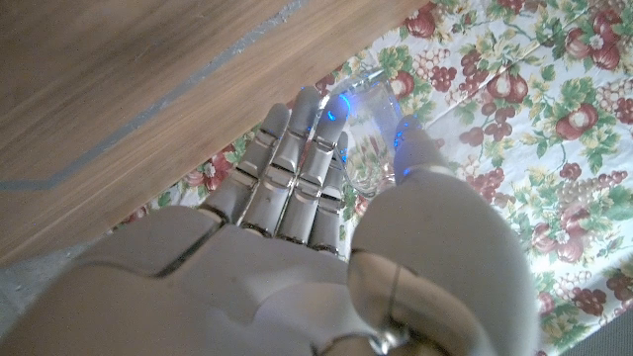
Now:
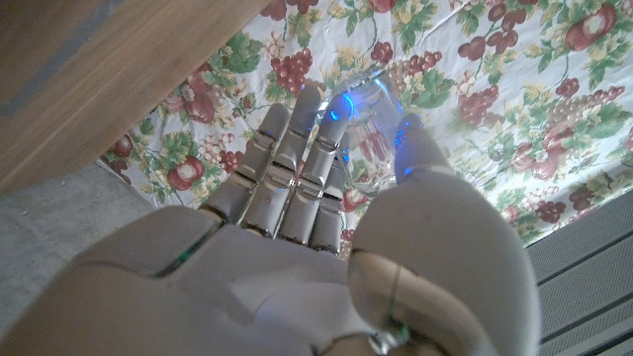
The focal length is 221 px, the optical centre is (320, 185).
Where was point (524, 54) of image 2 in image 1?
[521, 142]
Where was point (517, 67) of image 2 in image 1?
[517, 153]
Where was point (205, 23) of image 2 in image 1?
[236, 114]
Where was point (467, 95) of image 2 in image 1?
[473, 176]
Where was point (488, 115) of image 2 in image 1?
[497, 195]
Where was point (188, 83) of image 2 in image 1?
[211, 161]
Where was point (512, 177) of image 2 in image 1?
[537, 259]
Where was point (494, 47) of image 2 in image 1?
[491, 136]
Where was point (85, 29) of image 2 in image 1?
[138, 119]
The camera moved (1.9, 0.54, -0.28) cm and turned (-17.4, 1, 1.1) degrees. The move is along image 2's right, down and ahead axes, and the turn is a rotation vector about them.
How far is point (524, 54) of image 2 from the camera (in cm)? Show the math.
Match in image 1: (521, 142)
Lens distortion: small, but non-square pixels can throw off triangulation
Depth ≈ 47.0 cm
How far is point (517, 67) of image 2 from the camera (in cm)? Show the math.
Match in image 1: (517, 153)
Lens distortion: small, but non-square pixels can throw off triangulation
Depth ≈ 47.8 cm
